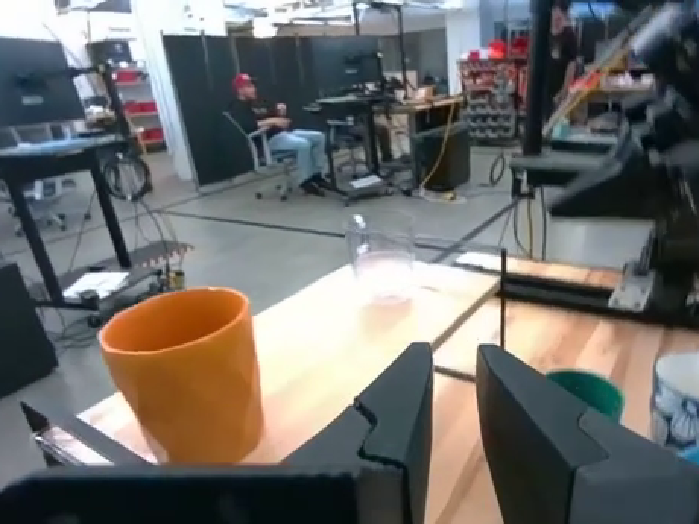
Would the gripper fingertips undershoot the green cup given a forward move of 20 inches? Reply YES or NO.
NO

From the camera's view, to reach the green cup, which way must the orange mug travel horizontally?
Right

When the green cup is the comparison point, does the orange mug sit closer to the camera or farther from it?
Closer

